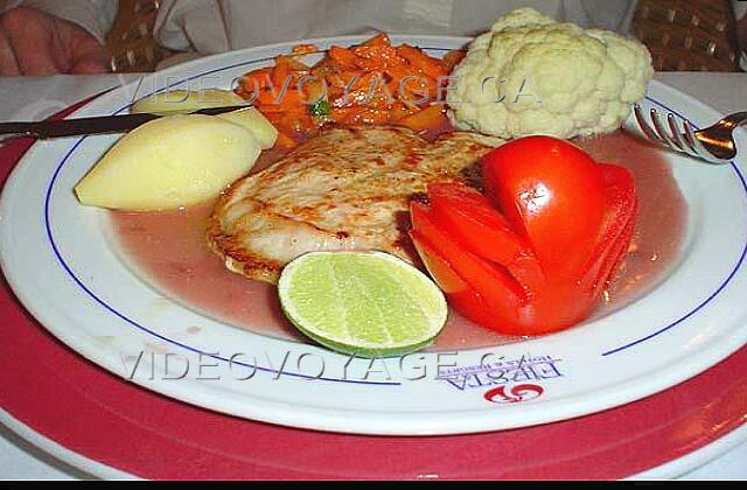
What's the biggest dimension of the cauliflower floret seen at [547, 78]?
Answer:
7.2 cm
whats closer to the camera the cauliflower floret seen at [547, 78] or the lime half seen at [362, 302]
Answer:
the lime half
The boiled potato seen at [170, 163] length?
Answer:
6.1 cm
Give me the depth of the boiled potato seen at [170, 163].
Answer:
43.1 cm
If you measured the lime half seen at [362, 302] with a tape, what would you get along its longest side?
Answer:
4.6 cm
